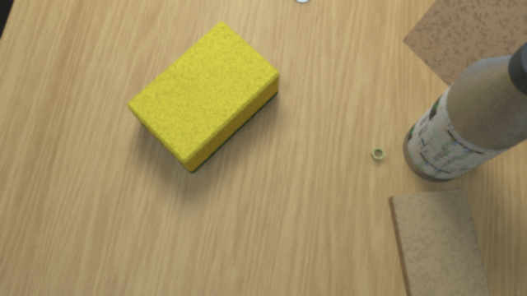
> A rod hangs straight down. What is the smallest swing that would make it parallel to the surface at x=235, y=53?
90°.
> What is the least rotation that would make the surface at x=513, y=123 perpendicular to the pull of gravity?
67°.
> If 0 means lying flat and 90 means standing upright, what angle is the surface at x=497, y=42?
61°.
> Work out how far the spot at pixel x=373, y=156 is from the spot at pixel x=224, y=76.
5.4 inches.
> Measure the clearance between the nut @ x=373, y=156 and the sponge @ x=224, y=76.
3.6 inches.
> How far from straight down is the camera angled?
16°.
